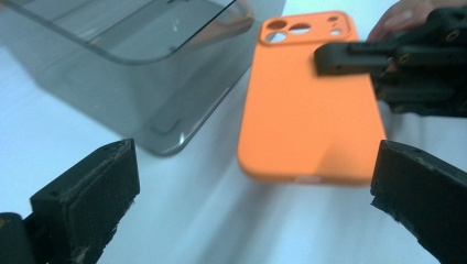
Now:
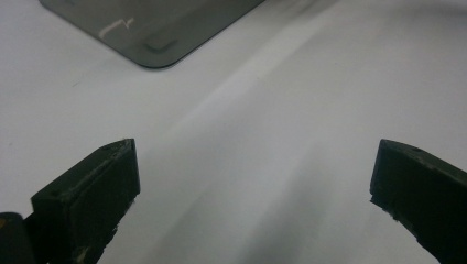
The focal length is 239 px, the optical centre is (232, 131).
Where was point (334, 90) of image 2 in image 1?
hidden
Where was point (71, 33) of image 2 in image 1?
[76, 119]
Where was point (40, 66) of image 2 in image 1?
[54, 164]
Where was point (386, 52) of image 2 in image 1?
hidden
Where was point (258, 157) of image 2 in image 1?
[270, 241]
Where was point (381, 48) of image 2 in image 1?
hidden
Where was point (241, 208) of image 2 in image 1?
out of view
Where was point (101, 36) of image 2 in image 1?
[108, 121]
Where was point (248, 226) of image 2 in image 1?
out of view
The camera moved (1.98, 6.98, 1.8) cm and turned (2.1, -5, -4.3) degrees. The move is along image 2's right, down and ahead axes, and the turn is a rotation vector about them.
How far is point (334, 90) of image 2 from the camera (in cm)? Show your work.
Same point in image 1: hidden, so can't triangulate
Estimated depth ≈ 18.0 cm
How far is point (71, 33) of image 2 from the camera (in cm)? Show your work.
Same point in image 1: (76, 119)
Lens distortion: small
Without the rotation = (76, 119) rotated by (-2.1, 5, 4.3) degrees = (105, 118)
Shift in y = 118 - 33 = 85 px
Pixels from centre = 118 - 131 = -13 px
Depth = (focal length * move down - pixels from centre * move ahead) / shift = (239 * 6.98 - (-13) * 1.8) / 85 = (1668.22 - (-23.4)) / 85 = 1691.62 / 85 = 19.9 cm
